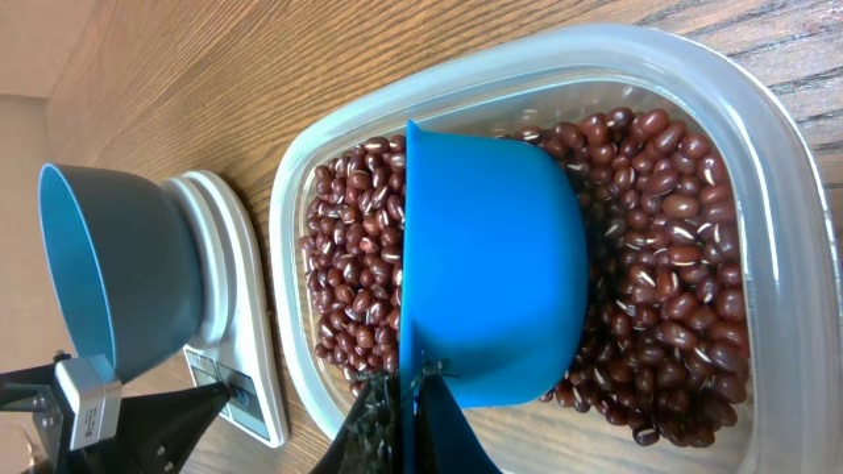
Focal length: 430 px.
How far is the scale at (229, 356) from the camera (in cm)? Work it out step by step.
Physical size ≈ 21.7 cm
Edge pixels: (199, 171), (242, 430)
Apparent size = √((242 - 199)² + (430 - 171)²) = 263 px
Distance = focal length × physical size / apparent size = 430 × 21.7 / 263 = 35.5 cm
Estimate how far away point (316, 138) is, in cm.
14.2
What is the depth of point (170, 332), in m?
0.292
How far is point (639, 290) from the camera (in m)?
0.106
